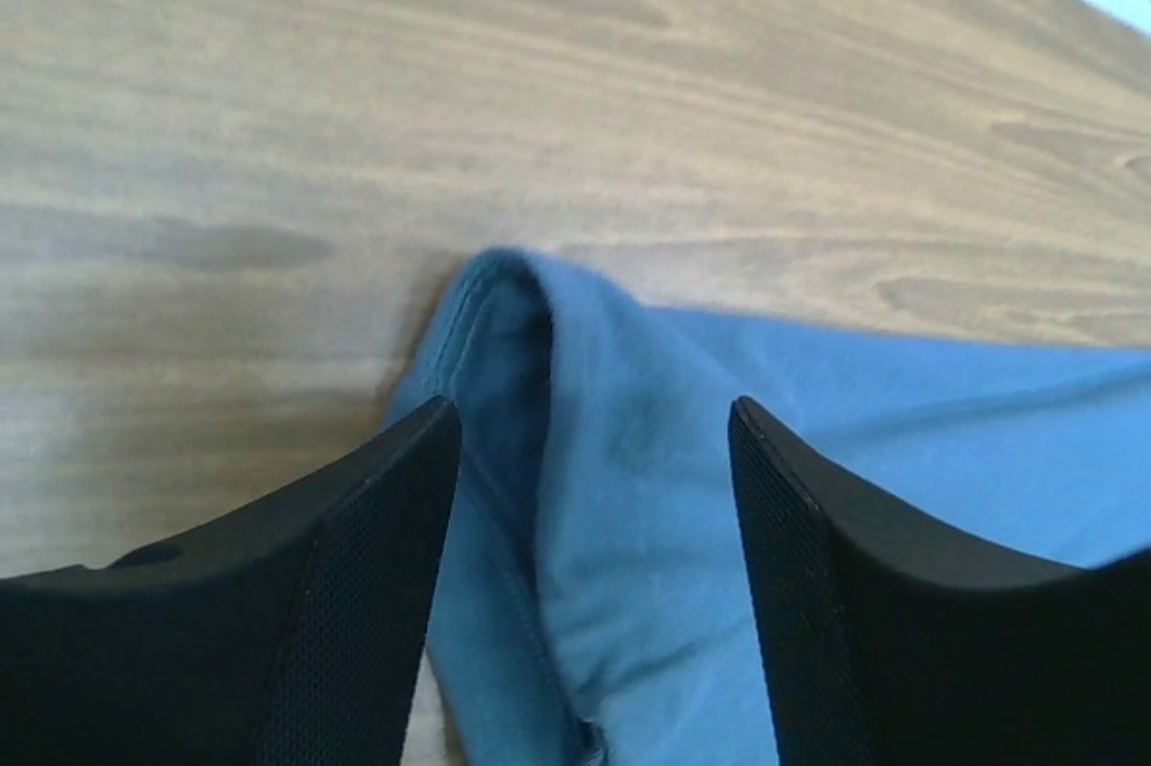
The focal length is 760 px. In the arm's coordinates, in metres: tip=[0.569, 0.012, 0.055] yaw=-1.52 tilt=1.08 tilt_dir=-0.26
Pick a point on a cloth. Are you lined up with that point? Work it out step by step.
Cloth: at (591, 636)
Where the gripper would land if lowered straight down: (513, 403)
Offset right in the image ~ 0.022 m
Offset up in the image ~ -0.059 m
Image right, in the arm's axes = (cos(yaw), sin(yaw)) = (cos(-1.52), sin(-1.52)) = (0.051, -0.999)
Image up, in the arm's axes = (-sin(yaw), cos(yaw)) = (0.999, 0.051)
Move = offset right * image right + offset up * image up = 0.022 * (0.051, -0.999) + (-0.059) * (0.999, 0.051) = (-0.058, -0.025) m
Goal = tip + move = (0.569, 0.012) + (-0.058, -0.025) = (0.511, -0.013) m
Length of the move = sqrt((-0.058)**2 + (-0.025)**2) = 0.063 m
Lined up (within 0.02 m)? 0.063 >= 0.02, so no
